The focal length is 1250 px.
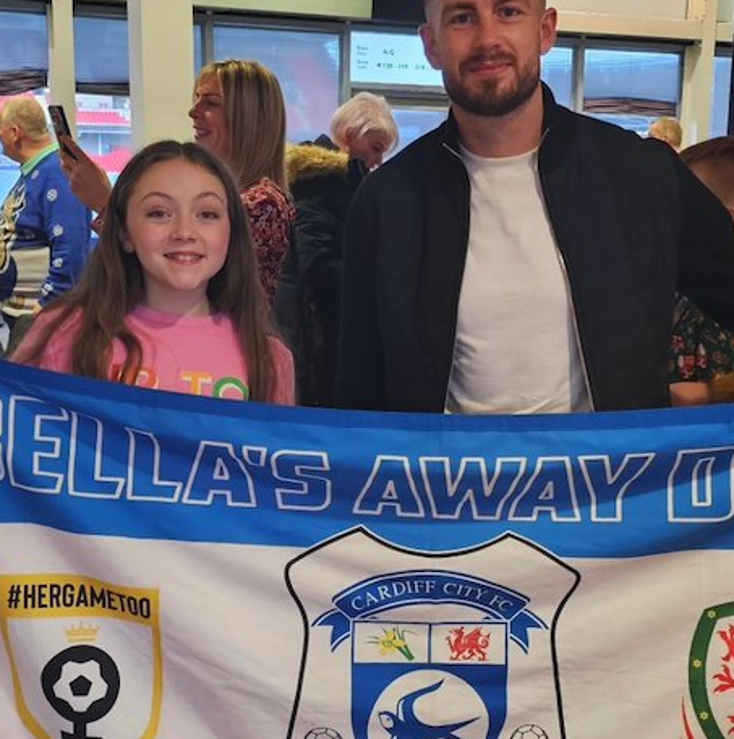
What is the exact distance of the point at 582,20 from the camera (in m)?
11.6

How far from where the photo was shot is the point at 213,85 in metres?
3.32

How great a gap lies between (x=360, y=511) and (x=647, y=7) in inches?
445

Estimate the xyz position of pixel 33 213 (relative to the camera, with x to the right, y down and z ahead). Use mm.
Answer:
(-1048, -489, 4002)

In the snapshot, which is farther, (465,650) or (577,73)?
(577,73)

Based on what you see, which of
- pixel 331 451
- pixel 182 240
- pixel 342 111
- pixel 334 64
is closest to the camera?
pixel 331 451

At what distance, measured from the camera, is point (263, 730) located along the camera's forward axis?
1.59 m

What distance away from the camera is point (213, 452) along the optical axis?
5.11 ft

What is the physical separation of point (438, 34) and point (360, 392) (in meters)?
0.54

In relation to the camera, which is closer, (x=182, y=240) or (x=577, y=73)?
(x=182, y=240)

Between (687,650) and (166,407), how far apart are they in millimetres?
741

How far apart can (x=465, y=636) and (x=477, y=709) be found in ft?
0.33

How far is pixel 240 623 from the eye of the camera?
1.57 meters

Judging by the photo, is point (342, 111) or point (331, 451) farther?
point (342, 111)

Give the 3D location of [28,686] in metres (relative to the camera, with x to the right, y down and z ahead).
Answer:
(-0.43, 0.40, 1.58)

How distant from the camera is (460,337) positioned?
5.92ft

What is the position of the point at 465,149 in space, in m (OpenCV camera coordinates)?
(0.15, -0.32, 1.84)

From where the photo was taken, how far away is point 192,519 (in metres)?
1.56

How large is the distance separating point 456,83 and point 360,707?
2.83 feet

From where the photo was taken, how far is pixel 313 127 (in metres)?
11.5

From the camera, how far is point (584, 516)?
1565mm

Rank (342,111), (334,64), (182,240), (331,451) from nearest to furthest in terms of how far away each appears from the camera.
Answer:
(331,451)
(182,240)
(342,111)
(334,64)

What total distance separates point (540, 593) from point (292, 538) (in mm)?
324
